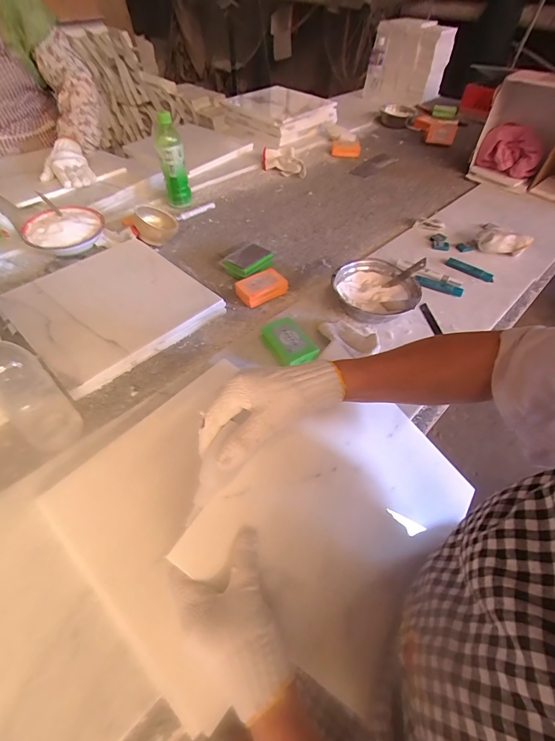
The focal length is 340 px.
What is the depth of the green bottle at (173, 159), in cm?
84.9
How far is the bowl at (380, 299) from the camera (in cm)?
66.4
